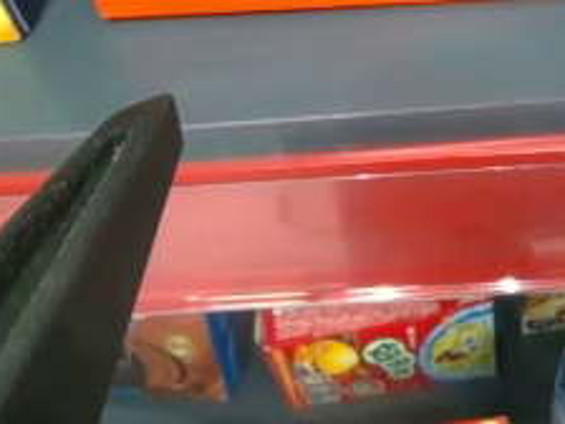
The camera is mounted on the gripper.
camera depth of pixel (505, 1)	223 mm
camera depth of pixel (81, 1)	248 mm
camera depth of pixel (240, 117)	211 mm
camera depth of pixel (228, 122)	211 mm
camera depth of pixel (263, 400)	602 mm
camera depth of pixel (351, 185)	200 mm
